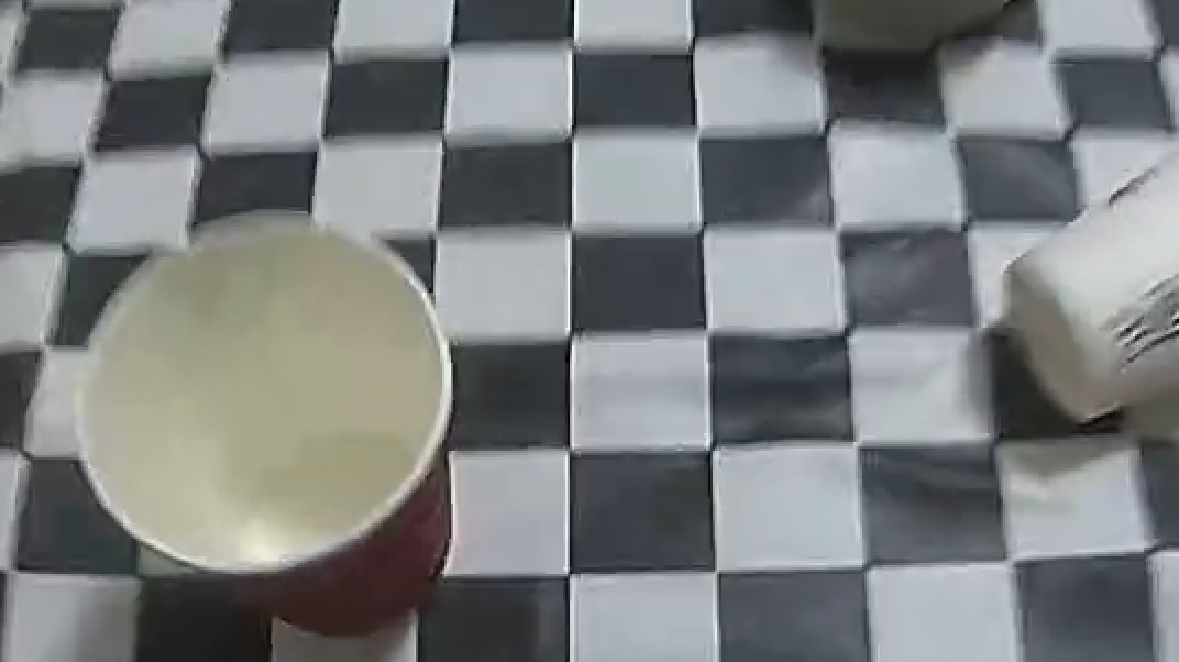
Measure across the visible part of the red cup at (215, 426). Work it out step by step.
Physical size ≈ 9.1 cm
Endpoints: (78, 426), (447, 426)
Size in pixels = 447 - 78 = 369 px
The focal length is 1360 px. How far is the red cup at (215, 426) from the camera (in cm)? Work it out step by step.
Distance = focal length * physical size / size in pixels = 1360 * 9.1 / 369 = 33.5 cm
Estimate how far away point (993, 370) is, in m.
0.433
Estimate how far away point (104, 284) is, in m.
0.449
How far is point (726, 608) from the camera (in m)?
0.402
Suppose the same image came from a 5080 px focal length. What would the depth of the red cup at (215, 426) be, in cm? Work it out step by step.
Distance = focal length * physical size / size in pixels = 5080 * 9.1 / 369 = 125.3 cm
